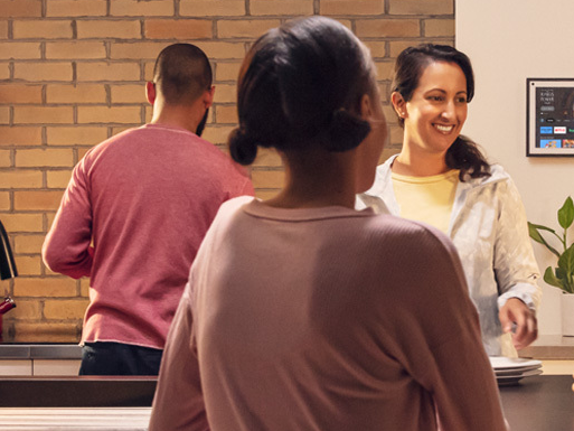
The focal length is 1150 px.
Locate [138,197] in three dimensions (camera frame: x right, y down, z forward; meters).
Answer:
(-0.31, -0.03, 2.49)

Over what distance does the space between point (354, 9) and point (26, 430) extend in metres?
2.72

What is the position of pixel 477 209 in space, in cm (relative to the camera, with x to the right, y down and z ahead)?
(42, -1, 252)

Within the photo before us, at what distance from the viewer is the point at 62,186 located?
13.5 ft

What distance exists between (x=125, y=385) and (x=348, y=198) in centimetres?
97

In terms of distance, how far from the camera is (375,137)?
48.5 inches

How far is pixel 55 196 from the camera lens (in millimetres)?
4124

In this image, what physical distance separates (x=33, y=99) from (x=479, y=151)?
2.03m

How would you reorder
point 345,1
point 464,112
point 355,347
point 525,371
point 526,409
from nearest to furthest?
point 355,347, point 526,409, point 525,371, point 464,112, point 345,1

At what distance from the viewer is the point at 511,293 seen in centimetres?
238

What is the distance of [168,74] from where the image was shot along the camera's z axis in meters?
2.58

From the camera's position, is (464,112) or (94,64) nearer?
(464,112)

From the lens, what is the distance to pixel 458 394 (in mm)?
1153

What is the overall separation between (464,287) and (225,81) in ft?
9.51

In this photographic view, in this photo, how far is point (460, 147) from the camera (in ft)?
8.52

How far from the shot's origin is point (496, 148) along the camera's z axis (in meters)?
3.67

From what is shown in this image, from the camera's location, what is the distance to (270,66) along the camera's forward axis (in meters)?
1.20

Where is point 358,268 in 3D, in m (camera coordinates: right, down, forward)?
(0.07, 0.05, 1.13)

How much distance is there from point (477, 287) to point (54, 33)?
218cm

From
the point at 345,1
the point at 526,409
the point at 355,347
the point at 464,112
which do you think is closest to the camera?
the point at 355,347

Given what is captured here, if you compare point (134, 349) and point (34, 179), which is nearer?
point (134, 349)

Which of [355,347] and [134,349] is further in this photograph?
[134,349]

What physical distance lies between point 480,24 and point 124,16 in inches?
48.6
